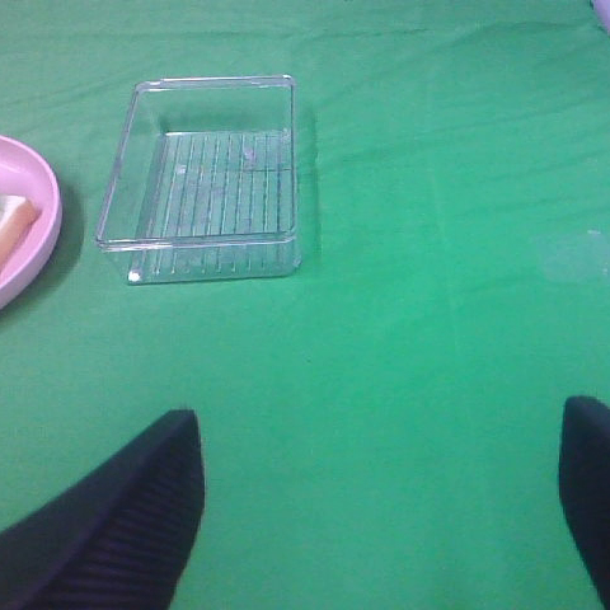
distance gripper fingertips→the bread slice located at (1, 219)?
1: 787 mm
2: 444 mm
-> 2
